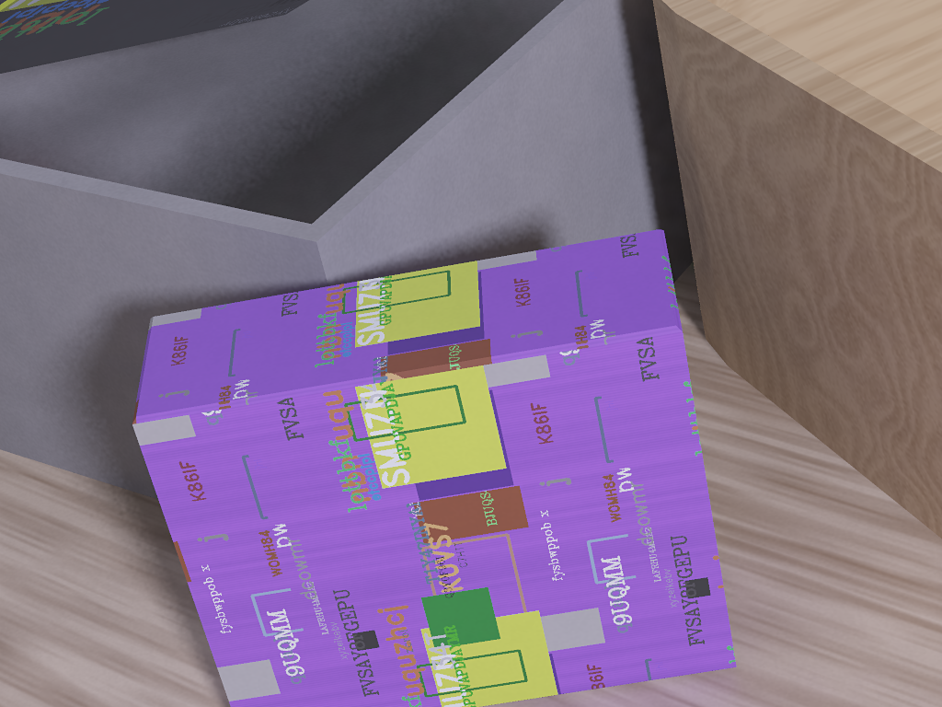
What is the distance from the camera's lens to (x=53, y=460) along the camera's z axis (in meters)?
0.45

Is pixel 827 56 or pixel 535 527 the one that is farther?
pixel 827 56

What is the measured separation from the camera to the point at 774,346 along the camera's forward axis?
41.5cm

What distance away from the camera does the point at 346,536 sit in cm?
34.9

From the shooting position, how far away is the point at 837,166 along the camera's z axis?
363mm

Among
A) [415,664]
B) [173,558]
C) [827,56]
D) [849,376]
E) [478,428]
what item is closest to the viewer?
[478,428]

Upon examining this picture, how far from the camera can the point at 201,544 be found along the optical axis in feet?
1.15

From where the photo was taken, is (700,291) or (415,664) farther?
(700,291)

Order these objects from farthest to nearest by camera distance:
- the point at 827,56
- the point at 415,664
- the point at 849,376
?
the point at 827,56 > the point at 849,376 > the point at 415,664

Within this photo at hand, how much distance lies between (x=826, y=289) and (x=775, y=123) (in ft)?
0.10

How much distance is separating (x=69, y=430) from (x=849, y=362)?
15.9cm

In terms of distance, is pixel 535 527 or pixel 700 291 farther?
pixel 700 291

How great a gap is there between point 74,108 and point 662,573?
283 mm

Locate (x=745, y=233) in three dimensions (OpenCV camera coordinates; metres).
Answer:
(0.051, -0.022, 0.405)

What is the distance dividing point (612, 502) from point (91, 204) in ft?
0.37

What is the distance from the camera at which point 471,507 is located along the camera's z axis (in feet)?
1.14

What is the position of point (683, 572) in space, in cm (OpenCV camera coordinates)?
(3.5, 3.6, 35.5)

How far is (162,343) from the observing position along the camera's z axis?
0.35m

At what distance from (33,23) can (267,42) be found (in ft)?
0.39

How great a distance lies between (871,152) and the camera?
1.150 feet

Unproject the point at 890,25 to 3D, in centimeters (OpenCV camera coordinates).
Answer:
(8.8, -6.9, 45.6)

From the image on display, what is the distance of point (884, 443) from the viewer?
390 millimetres
